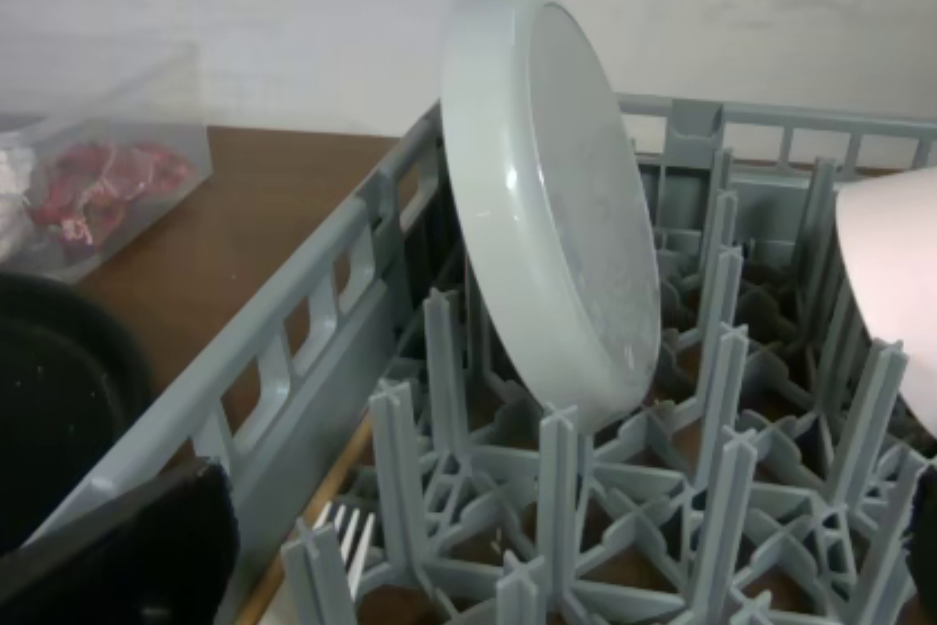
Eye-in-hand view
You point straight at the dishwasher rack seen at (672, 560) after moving 3.6 centimetres right and 14.7 centimetres down.
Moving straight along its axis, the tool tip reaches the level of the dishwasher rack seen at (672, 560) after 11.9 centimetres.
